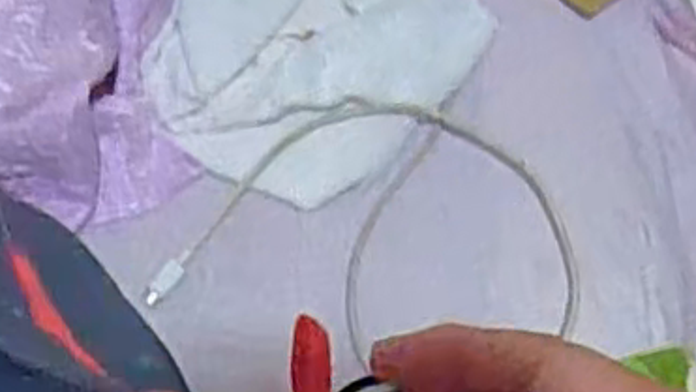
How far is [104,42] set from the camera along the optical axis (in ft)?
2.02

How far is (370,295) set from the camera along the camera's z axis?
1.980 feet

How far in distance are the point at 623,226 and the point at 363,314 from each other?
163mm

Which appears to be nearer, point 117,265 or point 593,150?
point 117,265

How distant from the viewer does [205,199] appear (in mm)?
629

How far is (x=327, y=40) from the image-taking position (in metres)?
0.66

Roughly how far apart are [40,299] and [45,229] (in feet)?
0.19

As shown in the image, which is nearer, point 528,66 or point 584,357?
point 584,357

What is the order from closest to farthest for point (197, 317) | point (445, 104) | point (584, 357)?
1. point (584, 357)
2. point (197, 317)
3. point (445, 104)

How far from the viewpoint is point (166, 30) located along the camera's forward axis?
0.66 m

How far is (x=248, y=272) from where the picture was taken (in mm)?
608

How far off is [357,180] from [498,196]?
0.08 m

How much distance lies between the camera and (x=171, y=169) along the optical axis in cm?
63.5

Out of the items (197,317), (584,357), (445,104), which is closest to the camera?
(584,357)

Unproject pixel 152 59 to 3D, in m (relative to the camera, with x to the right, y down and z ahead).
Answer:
(-0.112, -0.079, 0.657)

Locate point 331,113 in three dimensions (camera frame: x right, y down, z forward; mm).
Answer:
(-10, -47, 646)

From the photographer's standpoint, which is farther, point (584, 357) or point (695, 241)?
point (695, 241)

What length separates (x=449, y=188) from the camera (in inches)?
25.17

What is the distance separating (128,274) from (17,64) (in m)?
0.12

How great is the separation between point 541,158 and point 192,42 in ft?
0.69

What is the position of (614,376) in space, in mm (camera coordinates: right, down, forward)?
(64, 44, 282)

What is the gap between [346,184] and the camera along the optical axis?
636 mm

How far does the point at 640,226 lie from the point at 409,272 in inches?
5.63
